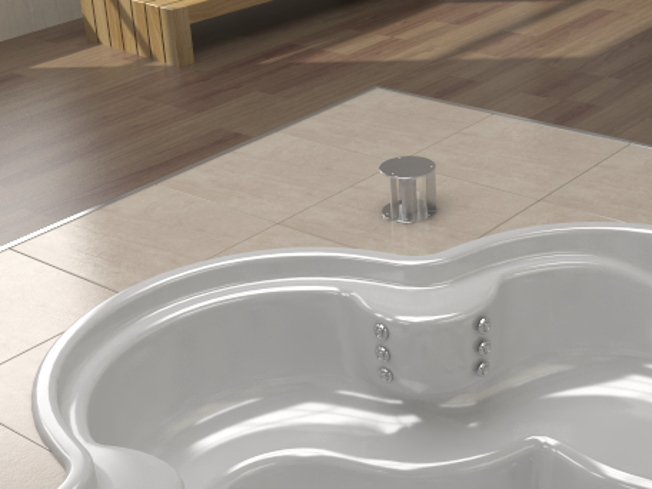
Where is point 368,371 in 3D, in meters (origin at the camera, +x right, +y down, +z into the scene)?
(0.11, 0.31, 3.15)

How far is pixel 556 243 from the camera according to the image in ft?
10.5

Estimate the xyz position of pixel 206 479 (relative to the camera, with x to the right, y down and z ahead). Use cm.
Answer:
(-28, 55, 306)

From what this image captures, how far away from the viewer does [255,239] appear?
10.9 ft

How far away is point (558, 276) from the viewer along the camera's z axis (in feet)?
10.4

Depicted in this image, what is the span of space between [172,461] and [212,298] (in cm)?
40

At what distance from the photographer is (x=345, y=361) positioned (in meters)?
3.22

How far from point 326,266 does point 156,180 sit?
0.77m

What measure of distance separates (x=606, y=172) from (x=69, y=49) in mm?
2407

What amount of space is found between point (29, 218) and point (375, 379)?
1100mm

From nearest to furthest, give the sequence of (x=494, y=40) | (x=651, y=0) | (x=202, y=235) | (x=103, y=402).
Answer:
(x=103, y=402) → (x=202, y=235) → (x=494, y=40) → (x=651, y=0)

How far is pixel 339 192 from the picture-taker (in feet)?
11.7

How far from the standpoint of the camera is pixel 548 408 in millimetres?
3206

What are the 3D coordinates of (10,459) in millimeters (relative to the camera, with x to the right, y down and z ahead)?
(-599, 408, 2504)

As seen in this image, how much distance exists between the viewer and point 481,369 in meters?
3.05

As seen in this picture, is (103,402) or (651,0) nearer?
(103,402)

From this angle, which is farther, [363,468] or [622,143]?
[622,143]

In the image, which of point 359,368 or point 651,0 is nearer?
point 359,368

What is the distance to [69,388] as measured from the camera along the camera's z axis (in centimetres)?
281

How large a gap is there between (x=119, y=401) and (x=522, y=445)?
3.17 feet

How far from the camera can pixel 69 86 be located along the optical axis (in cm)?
460

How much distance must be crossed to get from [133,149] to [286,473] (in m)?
1.30

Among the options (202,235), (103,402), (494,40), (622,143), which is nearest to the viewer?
(103,402)
